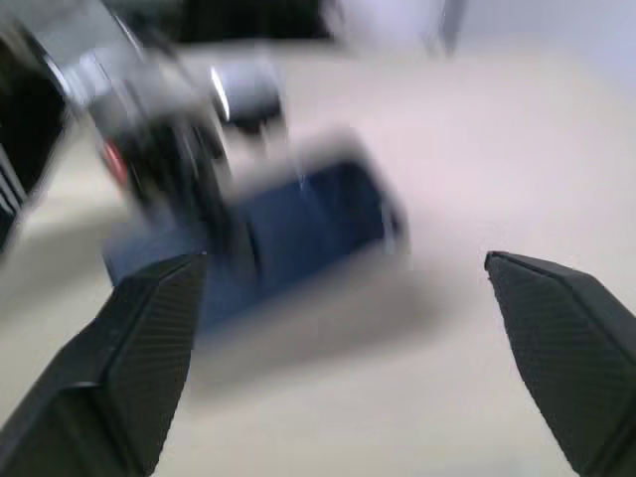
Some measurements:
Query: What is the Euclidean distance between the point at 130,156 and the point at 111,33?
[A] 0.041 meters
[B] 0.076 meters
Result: B
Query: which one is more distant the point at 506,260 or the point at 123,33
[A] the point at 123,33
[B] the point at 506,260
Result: A
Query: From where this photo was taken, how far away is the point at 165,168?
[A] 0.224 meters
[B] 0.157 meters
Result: A
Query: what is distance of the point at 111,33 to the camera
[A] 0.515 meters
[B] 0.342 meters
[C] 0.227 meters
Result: C
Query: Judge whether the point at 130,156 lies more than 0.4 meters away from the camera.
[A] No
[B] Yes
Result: A
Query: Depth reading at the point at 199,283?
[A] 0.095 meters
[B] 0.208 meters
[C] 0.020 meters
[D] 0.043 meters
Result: A
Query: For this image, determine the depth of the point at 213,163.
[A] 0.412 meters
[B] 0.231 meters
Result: B
